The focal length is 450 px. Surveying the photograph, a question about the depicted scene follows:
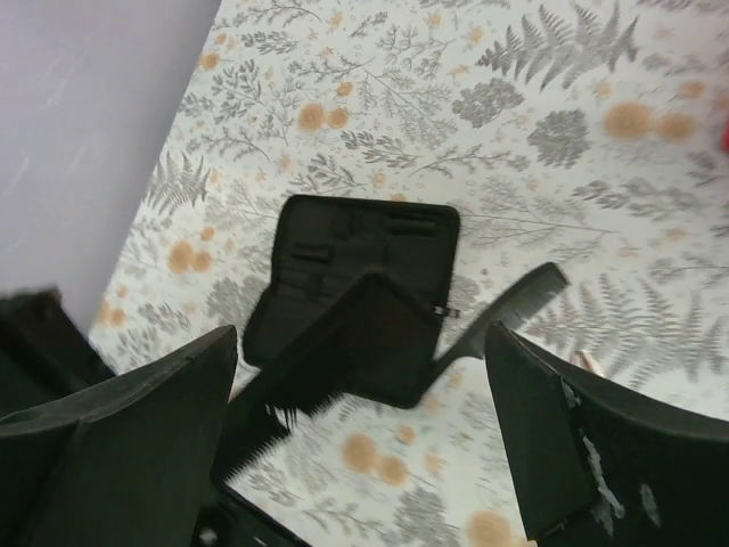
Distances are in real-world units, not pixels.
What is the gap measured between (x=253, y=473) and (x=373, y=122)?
439mm

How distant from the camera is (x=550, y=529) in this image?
0.097m

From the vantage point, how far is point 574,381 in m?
0.095

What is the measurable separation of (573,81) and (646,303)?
23.3 centimetres

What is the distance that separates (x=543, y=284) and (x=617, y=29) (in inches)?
10.55

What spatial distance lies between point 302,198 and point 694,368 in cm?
42.7

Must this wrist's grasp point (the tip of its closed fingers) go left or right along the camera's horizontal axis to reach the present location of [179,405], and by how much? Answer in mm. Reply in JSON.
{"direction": "left", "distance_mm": 42}

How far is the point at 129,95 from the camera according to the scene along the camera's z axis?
657mm

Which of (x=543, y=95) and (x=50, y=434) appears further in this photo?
(x=543, y=95)

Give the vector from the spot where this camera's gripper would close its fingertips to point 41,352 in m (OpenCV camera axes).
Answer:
(-0.139, 0.013, 0.043)

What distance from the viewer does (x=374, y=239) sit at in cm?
49.7

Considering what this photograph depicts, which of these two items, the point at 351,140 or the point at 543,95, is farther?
the point at 351,140

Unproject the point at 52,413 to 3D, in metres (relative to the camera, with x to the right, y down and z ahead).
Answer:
(-0.054, 0.023, 0.077)

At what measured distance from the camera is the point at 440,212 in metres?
0.466

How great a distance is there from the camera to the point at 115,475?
7.7 centimetres

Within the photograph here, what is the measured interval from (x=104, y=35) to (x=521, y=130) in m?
0.566

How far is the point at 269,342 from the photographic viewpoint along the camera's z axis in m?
0.527

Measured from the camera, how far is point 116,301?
0.664 m

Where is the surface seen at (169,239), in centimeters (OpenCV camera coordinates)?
(-28.2, -5.6, 64.2)

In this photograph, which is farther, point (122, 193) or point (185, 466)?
point (122, 193)

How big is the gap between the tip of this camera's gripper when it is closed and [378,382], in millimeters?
330

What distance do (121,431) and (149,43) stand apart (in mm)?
744

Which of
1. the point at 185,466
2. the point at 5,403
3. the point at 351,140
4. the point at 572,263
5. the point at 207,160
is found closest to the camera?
the point at 185,466

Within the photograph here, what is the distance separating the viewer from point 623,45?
0.438 metres

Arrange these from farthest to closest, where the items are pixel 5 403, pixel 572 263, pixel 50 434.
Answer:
pixel 572 263, pixel 5 403, pixel 50 434

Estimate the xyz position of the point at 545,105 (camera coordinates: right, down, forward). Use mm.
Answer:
(186, -179, 459)

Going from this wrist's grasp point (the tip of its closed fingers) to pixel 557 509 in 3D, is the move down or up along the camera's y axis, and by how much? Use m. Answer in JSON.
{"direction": "down", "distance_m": 0.030}
